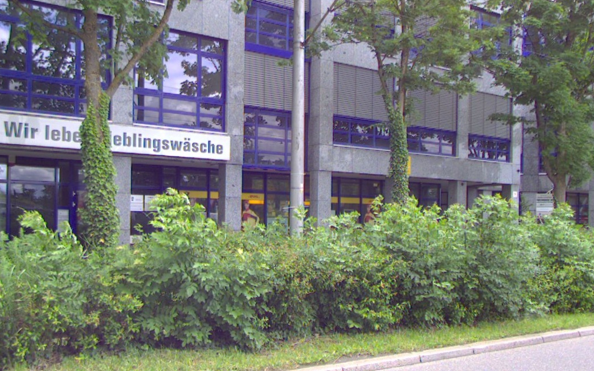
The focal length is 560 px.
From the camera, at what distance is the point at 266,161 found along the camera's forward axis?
1921cm

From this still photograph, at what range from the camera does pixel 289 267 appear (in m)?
6.61

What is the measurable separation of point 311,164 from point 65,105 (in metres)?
8.71

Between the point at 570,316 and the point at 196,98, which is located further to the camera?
the point at 196,98

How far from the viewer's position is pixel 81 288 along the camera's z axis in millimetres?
5341

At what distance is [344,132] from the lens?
68.1 ft

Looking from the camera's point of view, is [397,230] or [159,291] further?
[397,230]

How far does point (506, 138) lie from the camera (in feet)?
88.7

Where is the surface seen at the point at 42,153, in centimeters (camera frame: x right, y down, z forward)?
(-773, -95, 1633)

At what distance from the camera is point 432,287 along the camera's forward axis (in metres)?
7.46

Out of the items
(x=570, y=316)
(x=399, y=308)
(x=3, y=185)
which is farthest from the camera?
(x=3, y=185)

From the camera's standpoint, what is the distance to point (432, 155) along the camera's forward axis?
23653mm

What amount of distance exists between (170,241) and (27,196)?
12.6m

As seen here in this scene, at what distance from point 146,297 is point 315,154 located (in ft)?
47.3

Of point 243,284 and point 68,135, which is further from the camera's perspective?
point 68,135

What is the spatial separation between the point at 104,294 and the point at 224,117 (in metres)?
12.5

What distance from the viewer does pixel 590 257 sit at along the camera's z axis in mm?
9937

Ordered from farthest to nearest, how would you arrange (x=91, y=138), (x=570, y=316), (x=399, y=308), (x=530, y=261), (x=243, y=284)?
1. (x=91, y=138)
2. (x=530, y=261)
3. (x=570, y=316)
4. (x=399, y=308)
5. (x=243, y=284)

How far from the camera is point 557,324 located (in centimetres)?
859

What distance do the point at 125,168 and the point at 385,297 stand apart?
32.5 ft

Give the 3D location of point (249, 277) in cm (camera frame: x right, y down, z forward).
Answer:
(-53, 98, 616)

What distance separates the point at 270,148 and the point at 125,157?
5.58 metres

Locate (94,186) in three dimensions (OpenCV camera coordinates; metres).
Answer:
(-3.93, 0.01, 10.51)
